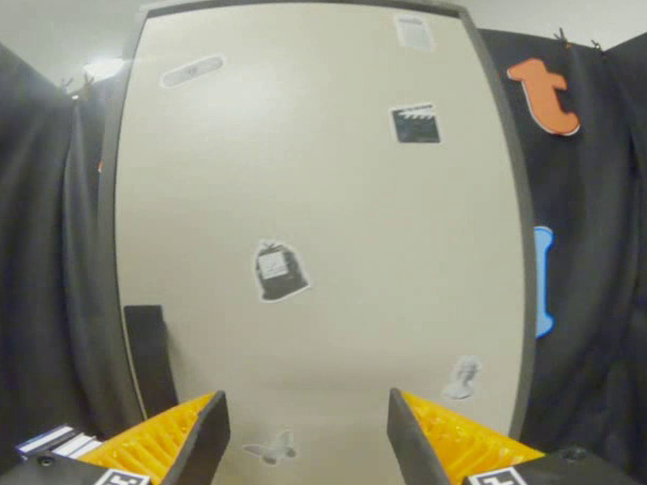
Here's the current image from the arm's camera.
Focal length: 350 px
Need to know if the spot at (195,315) is further from the camera than the spot at (546,239).
no
What's the distance from my viewpoint to the spot at (220,251)? Tell me briefly.
261 millimetres from the camera.
What's the depth of the spot at (401,80) in this frame? Tell me briefly.
293 millimetres or so.
Please give distance of the spot at (546,239) from the spot at (195,315). Tell me briefly.
roughly 805 millimetres
Does the spot at (211,302) lie beyond 480 millimetres of the camera?
no
So how far away from us is the spot at (273,45) in this picture? Tell me briefly.
Maybe 285 millimetres.
So how far is the spot at (211,302) from the spot at (273,45)? Tell me briefly.
It's about 274 millimetres.
